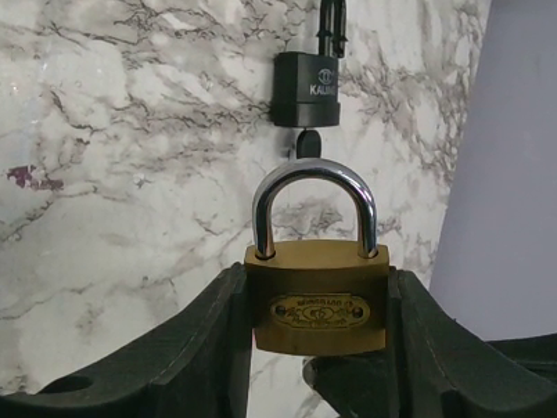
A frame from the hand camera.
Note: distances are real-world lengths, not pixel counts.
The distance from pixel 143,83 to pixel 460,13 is 18.7 in.
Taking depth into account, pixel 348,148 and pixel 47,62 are 10.8 in apart.
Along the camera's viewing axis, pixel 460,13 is 24.5 in out.
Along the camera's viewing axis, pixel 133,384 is 2.9 in out.
